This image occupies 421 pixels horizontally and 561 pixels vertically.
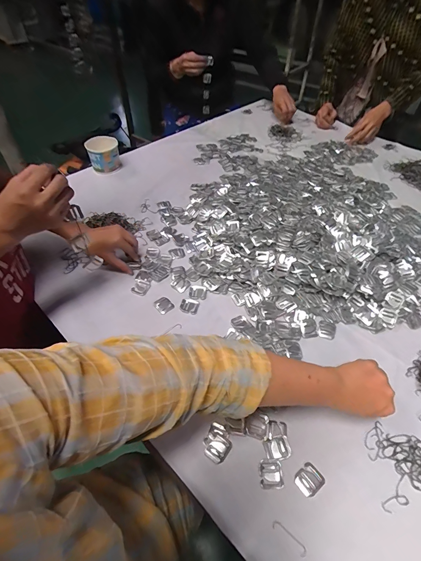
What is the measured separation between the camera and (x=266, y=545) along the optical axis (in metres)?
0.37

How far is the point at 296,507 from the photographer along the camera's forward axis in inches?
15.44

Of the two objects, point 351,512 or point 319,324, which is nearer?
point 351,512

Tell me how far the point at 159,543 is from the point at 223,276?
1.423 feet

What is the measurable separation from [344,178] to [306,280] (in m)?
0.46

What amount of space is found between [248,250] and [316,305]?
0.18 meters

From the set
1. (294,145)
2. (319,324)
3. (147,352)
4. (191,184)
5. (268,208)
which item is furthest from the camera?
(294,145)

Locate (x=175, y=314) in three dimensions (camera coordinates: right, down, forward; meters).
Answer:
(-0.067, 0.067, 0.590)

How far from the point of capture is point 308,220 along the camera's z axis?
2.246ft

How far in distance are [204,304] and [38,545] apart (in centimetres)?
45.2

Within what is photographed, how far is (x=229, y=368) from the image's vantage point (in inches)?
12.96

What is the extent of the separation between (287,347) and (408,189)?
687 mm

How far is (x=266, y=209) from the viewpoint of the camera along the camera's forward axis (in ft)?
2.35

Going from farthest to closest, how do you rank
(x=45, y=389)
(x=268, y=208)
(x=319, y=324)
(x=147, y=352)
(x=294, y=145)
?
1. (x=294, y=145)
2. (x=268, y=208)
3. (x=319, y=324)
4. (x=147, y=352)
5. (x=45, y=389)

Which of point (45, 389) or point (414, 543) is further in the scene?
point (414, 543)

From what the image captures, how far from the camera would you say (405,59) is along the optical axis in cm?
110.0

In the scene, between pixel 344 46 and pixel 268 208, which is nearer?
pixel 268 208

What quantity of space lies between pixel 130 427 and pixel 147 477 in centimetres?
28.1

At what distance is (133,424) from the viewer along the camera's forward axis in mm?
255

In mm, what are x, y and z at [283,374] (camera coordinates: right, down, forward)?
(91, 118, 383)

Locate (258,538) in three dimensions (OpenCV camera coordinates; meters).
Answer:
(0.058, 0.314, 0.372)

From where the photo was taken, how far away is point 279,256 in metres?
0.63

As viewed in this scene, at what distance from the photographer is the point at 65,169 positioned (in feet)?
3.89
